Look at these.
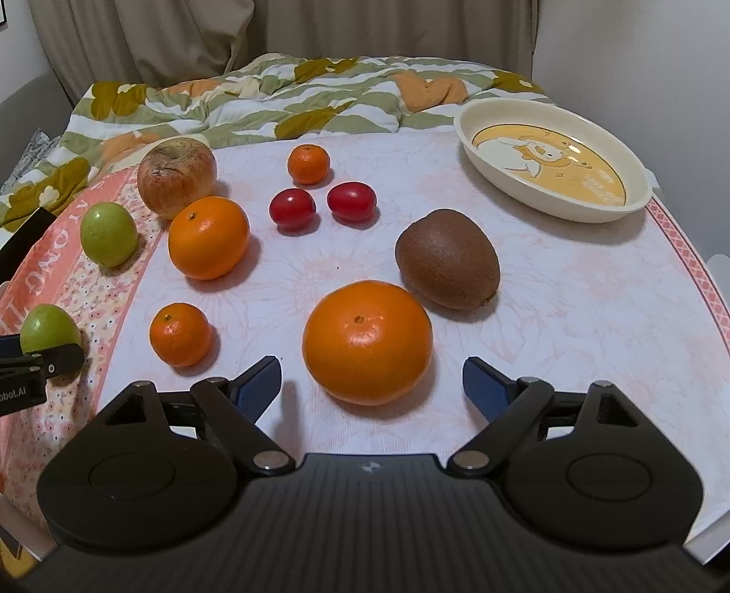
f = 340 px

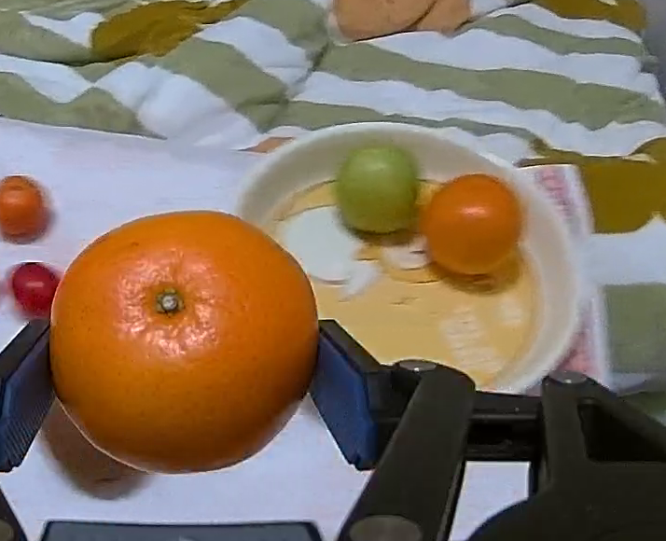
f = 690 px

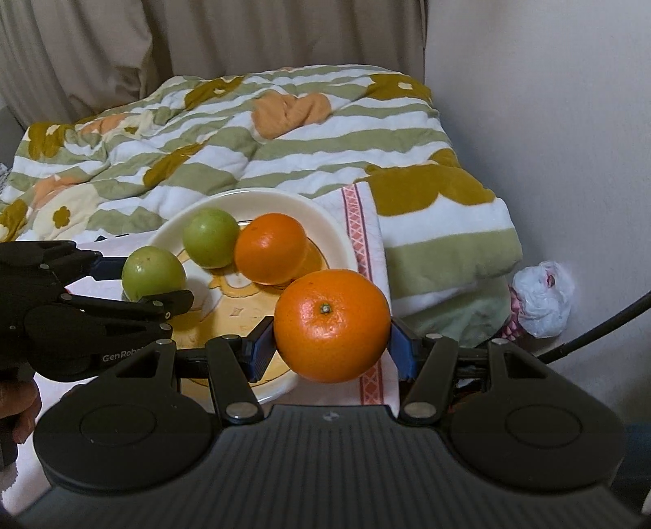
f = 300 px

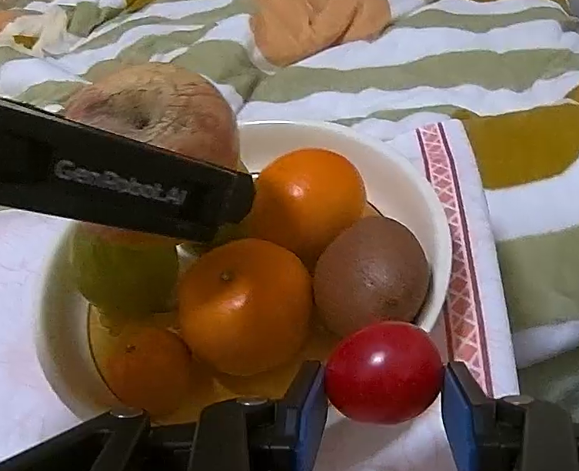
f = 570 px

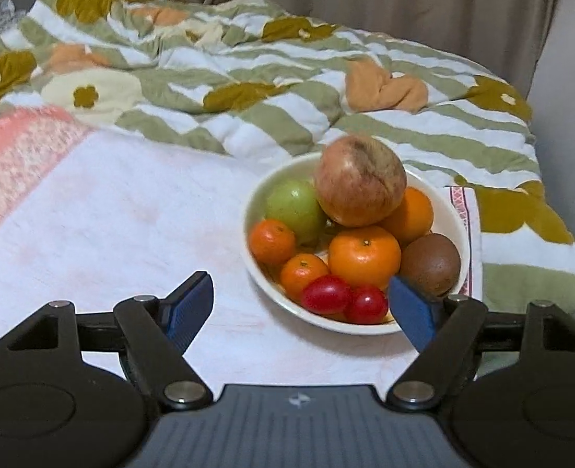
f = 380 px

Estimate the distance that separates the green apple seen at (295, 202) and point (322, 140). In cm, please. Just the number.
50.1
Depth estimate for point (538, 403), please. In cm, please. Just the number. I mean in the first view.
7.8
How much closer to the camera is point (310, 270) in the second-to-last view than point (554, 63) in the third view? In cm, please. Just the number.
12.3
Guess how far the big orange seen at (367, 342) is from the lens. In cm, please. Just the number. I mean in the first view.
13.5
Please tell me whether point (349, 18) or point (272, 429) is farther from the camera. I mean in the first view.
point (349, 18)
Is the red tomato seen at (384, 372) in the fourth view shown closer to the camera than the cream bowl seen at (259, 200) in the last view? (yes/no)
yes
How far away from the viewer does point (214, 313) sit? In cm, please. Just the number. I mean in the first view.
20.1
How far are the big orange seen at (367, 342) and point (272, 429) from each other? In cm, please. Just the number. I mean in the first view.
7.2
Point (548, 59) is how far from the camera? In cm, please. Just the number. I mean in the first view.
95.1
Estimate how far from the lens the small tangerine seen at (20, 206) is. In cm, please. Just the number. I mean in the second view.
37.0
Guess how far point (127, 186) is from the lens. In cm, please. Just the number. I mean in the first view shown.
31.3
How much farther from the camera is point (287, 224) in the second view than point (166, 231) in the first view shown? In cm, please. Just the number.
15.6
